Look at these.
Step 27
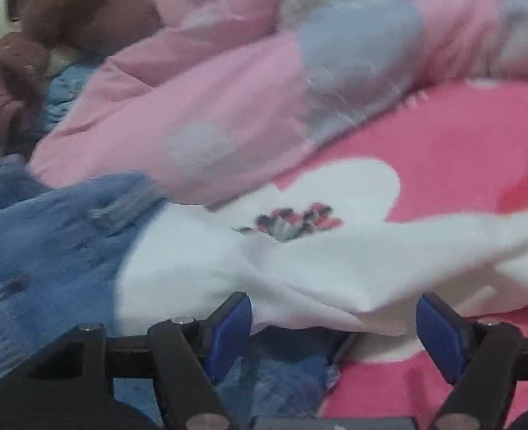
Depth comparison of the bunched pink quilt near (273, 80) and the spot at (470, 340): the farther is the bunched pink quilt near (273, 80).
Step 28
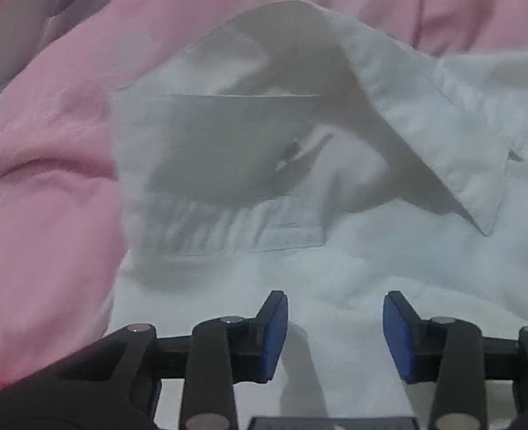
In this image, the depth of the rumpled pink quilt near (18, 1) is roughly 29.9 cm.
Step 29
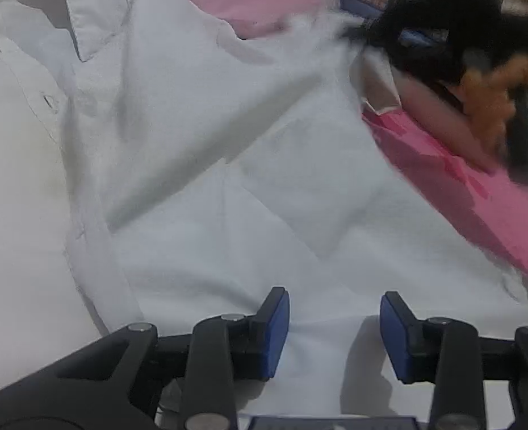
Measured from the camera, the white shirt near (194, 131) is 17.2 cm away.
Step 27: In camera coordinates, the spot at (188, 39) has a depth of 52.6 cm.
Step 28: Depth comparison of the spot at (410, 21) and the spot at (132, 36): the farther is the spot at (132, 36).
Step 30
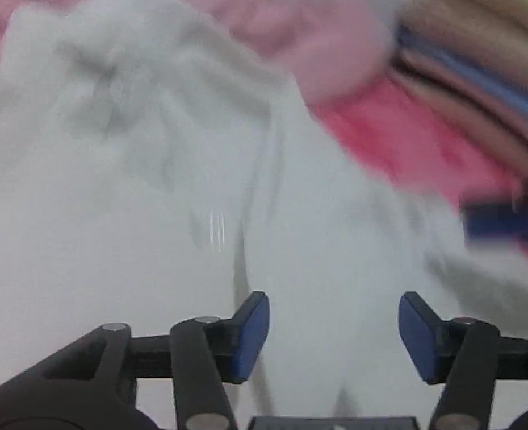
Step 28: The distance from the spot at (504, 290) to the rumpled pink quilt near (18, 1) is 42.5 cm.
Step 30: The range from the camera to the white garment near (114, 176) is 28.1 cm.
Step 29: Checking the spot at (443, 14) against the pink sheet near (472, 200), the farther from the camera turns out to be the pink sheet near (472, 200).
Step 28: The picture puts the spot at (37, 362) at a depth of 23.7 cm.
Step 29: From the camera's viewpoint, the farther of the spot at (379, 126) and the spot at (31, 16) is the spot at (379, 126).
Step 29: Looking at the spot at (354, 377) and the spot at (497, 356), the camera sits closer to the spot at (497, 356).
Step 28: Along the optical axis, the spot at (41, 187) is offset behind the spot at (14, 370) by 6.7 cm.
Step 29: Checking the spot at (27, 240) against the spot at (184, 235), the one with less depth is the spot at (27, 240).
